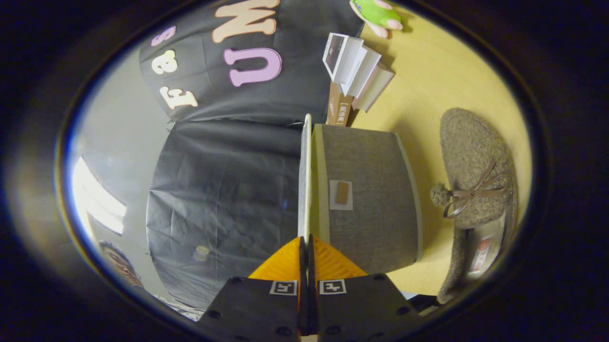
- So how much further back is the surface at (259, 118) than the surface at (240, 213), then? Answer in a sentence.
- Along the optical axis, the surface at (259, 118) is offset behind the surface at (240, 213) by 7.6 in.
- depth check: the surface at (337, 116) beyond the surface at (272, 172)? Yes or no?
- No
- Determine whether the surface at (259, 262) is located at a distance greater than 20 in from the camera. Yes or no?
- Yes
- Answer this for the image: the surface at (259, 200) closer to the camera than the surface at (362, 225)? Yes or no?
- No
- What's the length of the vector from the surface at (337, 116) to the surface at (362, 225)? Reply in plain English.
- Straight-line distance, the surface at (337, 116) to the surface at (362, 225): 15.6 in.
